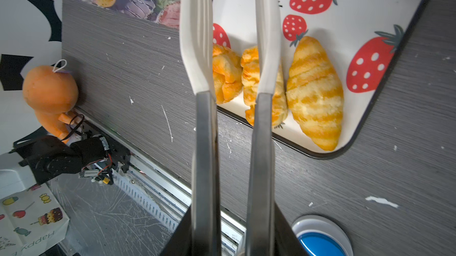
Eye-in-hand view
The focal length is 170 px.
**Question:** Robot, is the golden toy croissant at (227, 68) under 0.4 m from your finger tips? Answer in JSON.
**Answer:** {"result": true}

